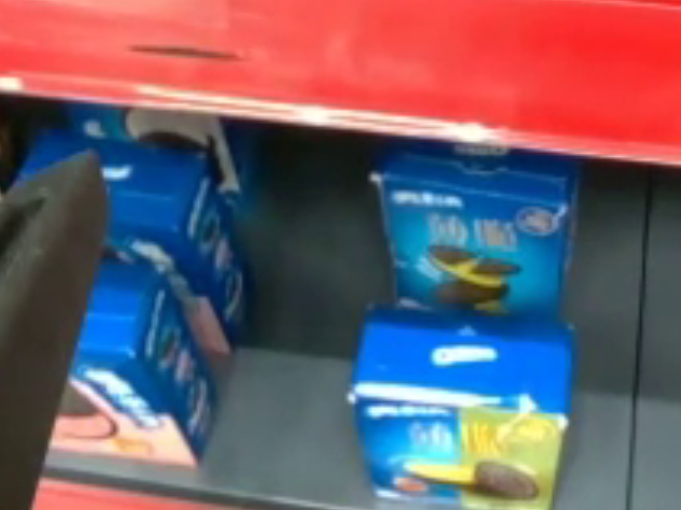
| the spot at pixel 447,405 depth | 0.474 m. |
| the spot at pixel 550,392/the spot at pixel 321,243 farther from lens | The spot at pixel 321,243. |
| Euclidean the spot at pixel 576,492–the spot at pixel 301,453 | 0.150 m. |
| the spot at pixel 550,392 to the spot at pixel 447,405 dist | 0.047 m. |
| true distance the spot at pixel 321,243 to the spot at pixel 492,221 | 0.153 m. |
